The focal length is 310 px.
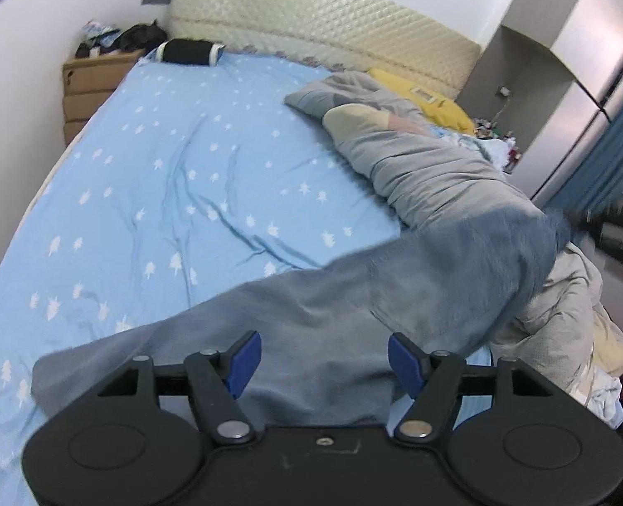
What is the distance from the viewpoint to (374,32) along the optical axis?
1264 millimetres

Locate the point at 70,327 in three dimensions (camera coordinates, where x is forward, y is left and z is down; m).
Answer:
(0.352, 0.365, 0.107)

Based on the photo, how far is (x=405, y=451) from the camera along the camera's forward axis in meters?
0.05

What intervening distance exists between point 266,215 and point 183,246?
0.590ft

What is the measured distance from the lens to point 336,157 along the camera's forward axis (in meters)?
0.82

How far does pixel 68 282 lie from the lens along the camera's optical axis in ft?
1.28

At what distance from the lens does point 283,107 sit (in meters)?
0.96

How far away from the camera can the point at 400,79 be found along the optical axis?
1.41 m

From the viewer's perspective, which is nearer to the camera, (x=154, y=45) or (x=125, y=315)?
(x=125, y=315)

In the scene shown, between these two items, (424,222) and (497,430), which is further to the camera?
(424,222)

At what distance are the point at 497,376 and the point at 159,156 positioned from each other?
0.75 metres

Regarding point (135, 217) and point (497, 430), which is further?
point (135, 217)

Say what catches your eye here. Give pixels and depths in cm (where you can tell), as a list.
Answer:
- grey duvet (434,176): 62.0 cm
- blue star-print sheet (193,180): 61.7 cm
- jeans (400,288)

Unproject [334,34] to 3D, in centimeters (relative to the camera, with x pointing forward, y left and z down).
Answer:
(126.1, -10.3, -109.5)

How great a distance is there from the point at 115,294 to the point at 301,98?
2.636ft

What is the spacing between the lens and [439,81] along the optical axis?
1.48m

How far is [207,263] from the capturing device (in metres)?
0.50

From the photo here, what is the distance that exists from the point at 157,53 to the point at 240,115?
65.6cm
